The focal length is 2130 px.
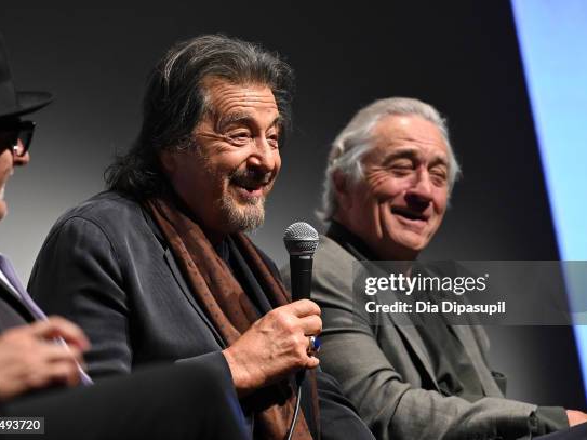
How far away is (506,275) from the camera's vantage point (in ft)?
24.1

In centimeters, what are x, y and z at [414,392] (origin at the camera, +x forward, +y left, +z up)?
(547, -31, -44)

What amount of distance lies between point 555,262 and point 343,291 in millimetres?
1953

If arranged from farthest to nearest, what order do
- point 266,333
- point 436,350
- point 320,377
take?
point 436,350, point 320,377, point 266,333

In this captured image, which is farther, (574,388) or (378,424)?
(574,388)

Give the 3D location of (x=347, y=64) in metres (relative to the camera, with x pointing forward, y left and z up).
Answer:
(7.43, -0.19, 0.54)

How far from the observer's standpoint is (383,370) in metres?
5.60

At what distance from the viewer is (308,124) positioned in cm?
733

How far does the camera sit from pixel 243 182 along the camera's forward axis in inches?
194

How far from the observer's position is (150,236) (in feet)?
15.3

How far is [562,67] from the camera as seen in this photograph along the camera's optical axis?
8.05 m

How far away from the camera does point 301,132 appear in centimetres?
725

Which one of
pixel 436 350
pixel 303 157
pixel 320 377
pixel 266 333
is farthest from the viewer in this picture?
pixel 303 157

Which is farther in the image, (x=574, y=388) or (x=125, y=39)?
(x=574, y=388)

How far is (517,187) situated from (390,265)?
1602mm

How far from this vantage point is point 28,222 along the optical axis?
6336mm

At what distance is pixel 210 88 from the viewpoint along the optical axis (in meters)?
4.93

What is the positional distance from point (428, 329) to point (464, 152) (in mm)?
1683

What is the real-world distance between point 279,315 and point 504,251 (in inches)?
142

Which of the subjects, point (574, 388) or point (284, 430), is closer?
point (284, 430)

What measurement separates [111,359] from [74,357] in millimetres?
1201

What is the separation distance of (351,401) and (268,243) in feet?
5.70

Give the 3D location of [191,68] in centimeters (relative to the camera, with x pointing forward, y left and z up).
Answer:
(494, 24, 35)
